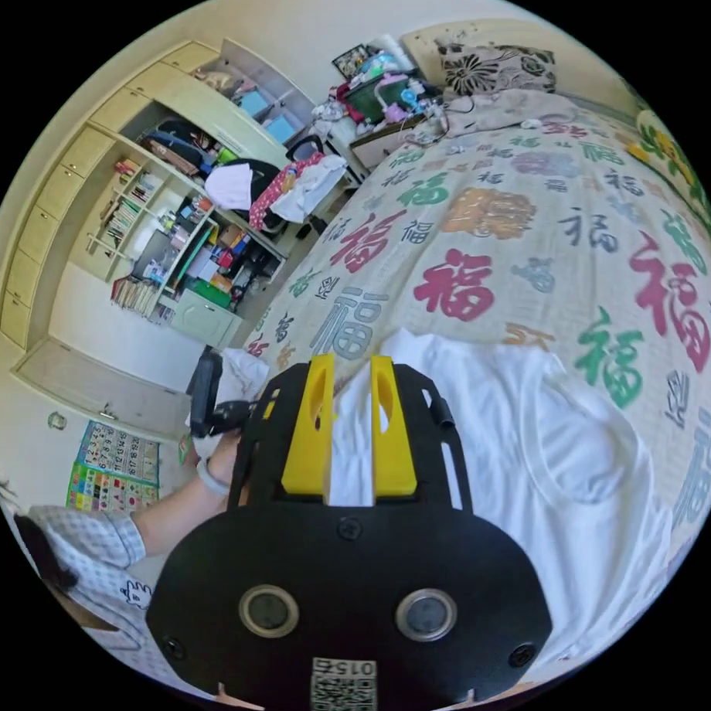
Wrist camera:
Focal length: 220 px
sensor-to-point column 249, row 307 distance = 212.9 centimetres.
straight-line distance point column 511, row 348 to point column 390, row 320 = 18.9 centimetres.
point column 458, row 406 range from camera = 23.2 centimetres.
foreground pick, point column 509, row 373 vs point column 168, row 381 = Point column 509, row 373.
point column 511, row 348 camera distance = 20.6 centimetres.
